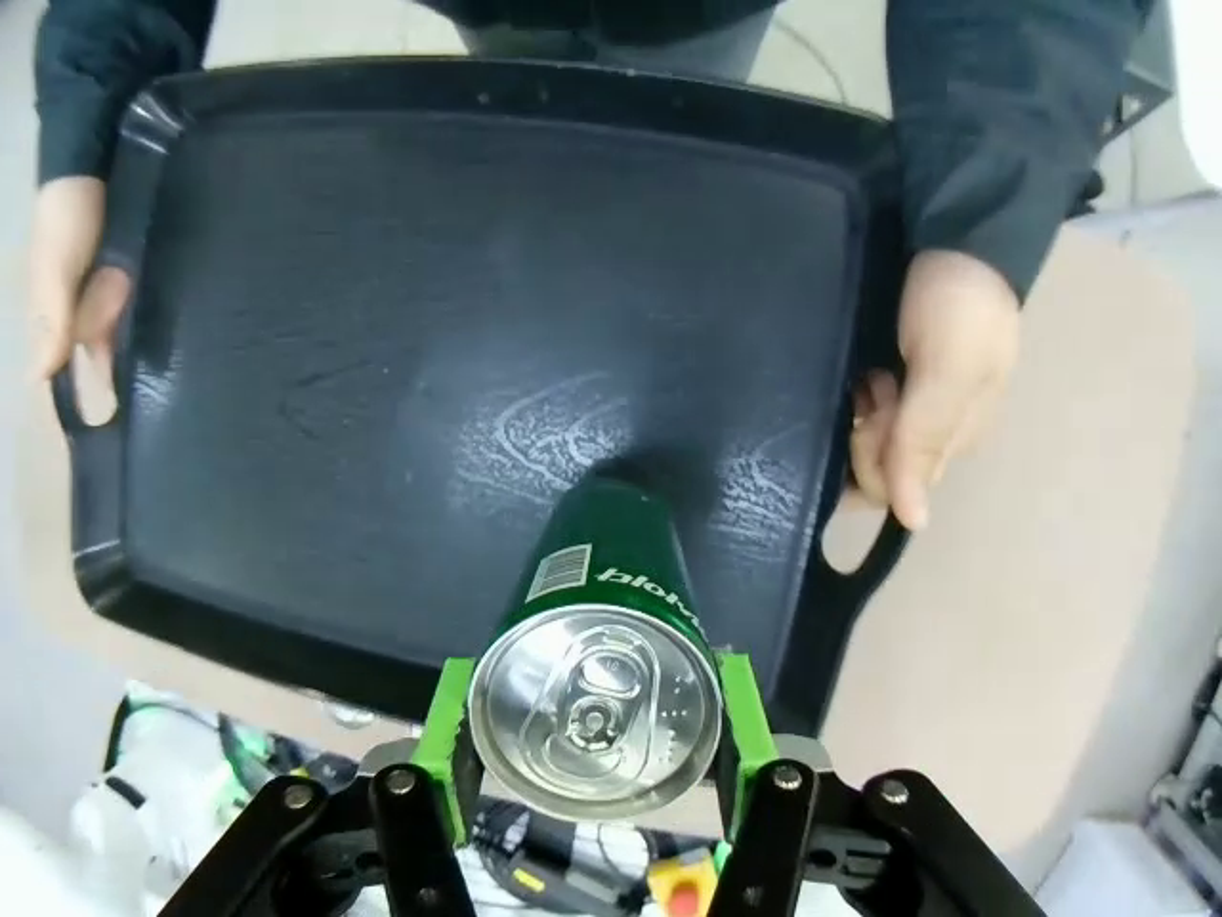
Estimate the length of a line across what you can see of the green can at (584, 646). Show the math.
Actual size ≈ 4.2 cm
Edge pixels: (509, 609), (721, 714)
Size in the image = √((721 − 509)² + (714 − 609)²) = 237 px
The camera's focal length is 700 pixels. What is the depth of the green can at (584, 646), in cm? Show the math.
Distance from the camera = focal length × actual size / size in the image = 700 × 4.2 / 237 = 12.4 cm
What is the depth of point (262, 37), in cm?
128.2
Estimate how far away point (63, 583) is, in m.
0.61
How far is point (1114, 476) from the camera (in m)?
0.50
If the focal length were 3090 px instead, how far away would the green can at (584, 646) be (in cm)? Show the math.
Distance from the camera = focal length × actual size / size in the image = 3090 × 4.2 / 237 = 54.8 cm
